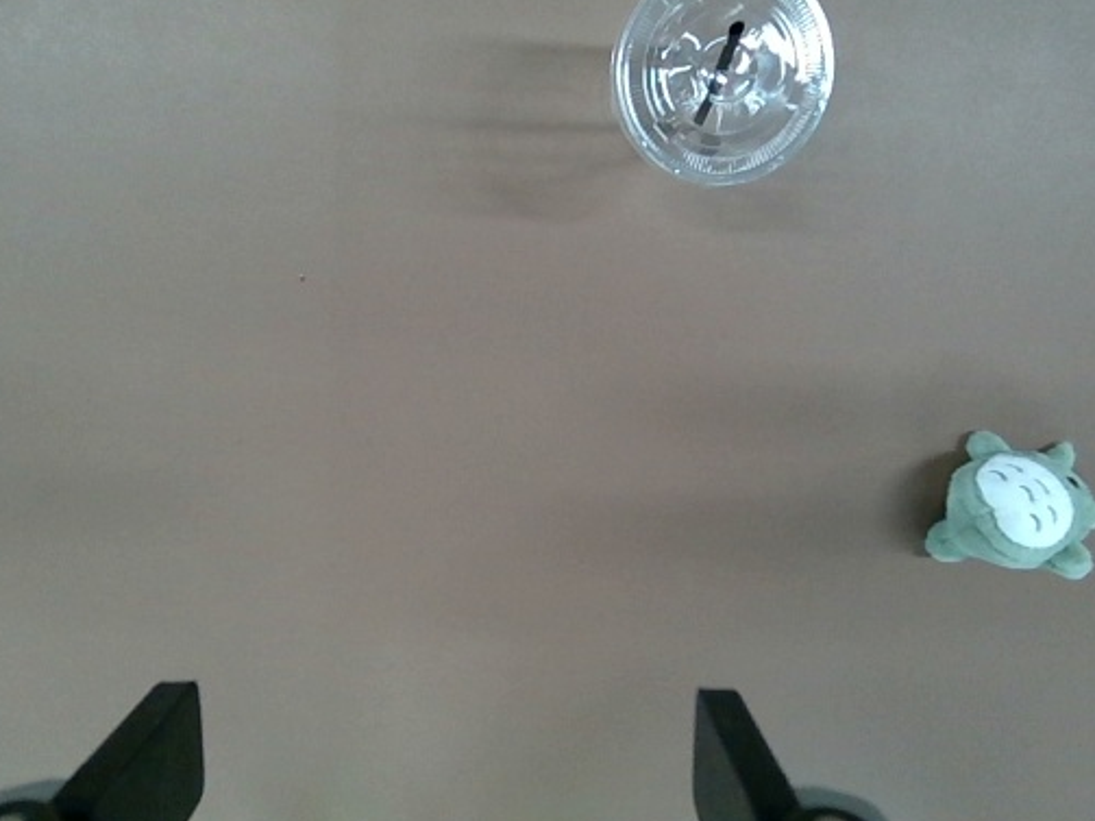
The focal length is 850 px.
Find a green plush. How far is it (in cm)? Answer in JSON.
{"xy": [1022, 512], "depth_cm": 52.3}
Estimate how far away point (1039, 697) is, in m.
0.63
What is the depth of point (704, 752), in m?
0.14
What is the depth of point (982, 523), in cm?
52.9
